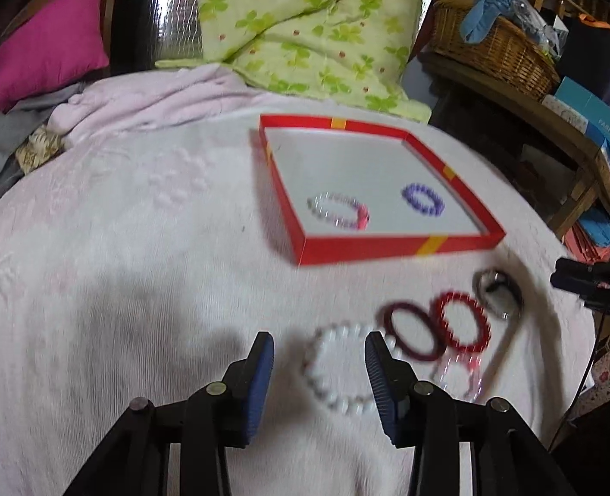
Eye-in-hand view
**Question:** Are the camera and the red-rimmed box lid @ [395, 247] separated by more than 0.4 m? (Y/N)
Write "n/a" for anything that's not in the picture.
**Answer:** N

**Question:** What depth would a depth sensor at the camera report for point [147, 370]?
**Answer:** about 0.127 m

**Question:** I need to know: is point [281, 150] nearer the camera than point [399, 109] is? (Y/N)
**Answer:** Y

